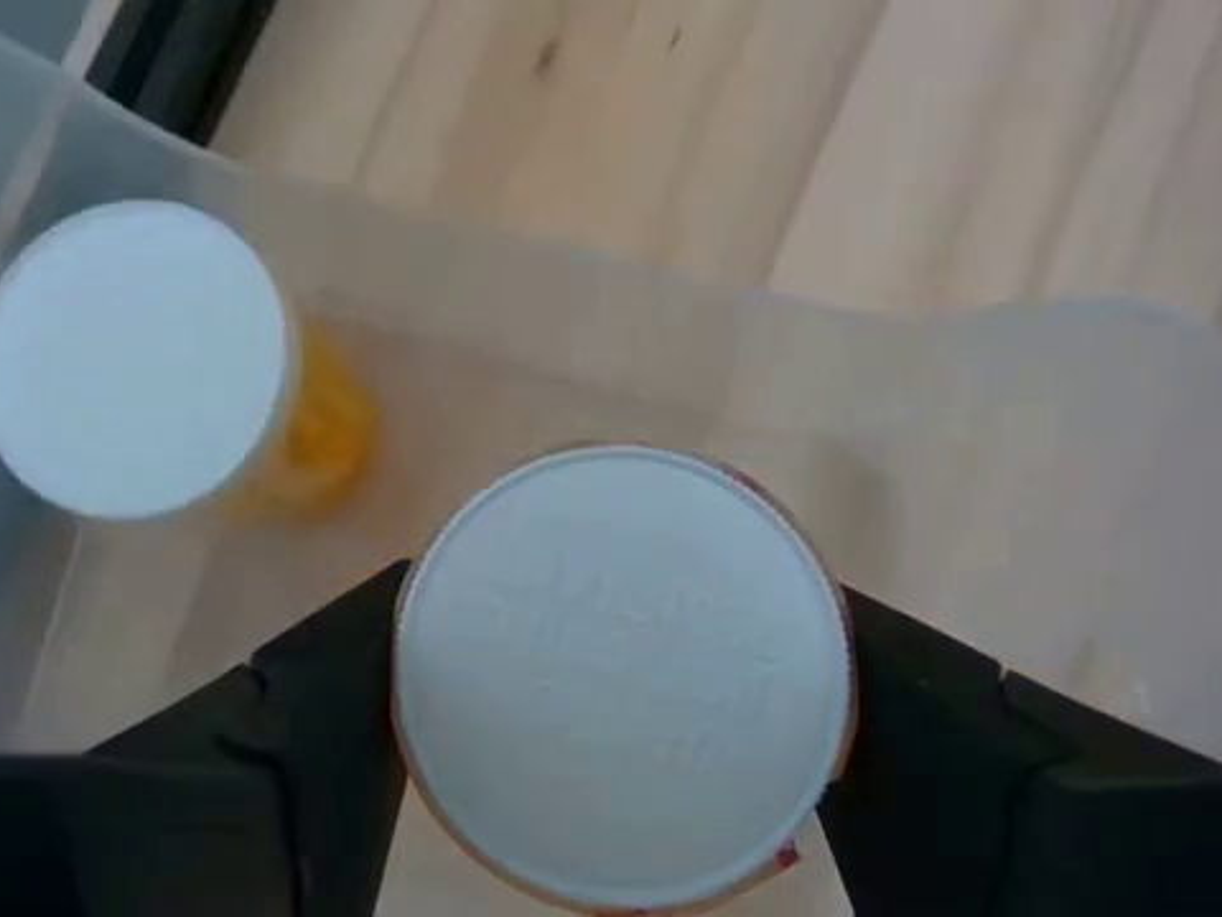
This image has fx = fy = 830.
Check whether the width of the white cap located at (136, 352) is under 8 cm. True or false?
True.
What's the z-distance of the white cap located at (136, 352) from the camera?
About 4.4 in.
